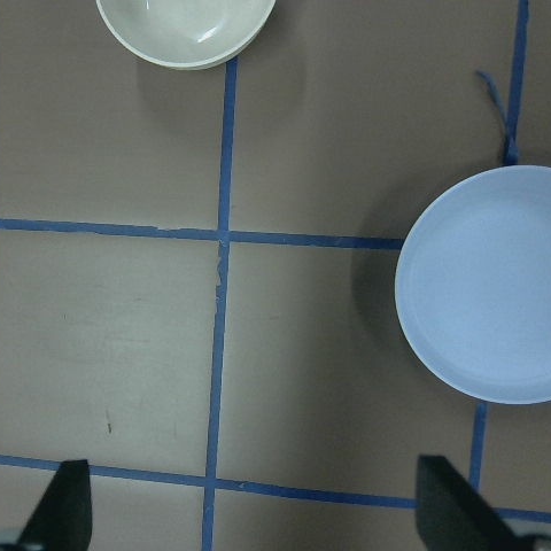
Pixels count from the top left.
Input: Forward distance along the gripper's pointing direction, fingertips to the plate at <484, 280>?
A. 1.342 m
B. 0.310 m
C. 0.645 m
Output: B
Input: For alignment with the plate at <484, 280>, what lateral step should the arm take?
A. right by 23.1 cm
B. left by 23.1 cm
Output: A
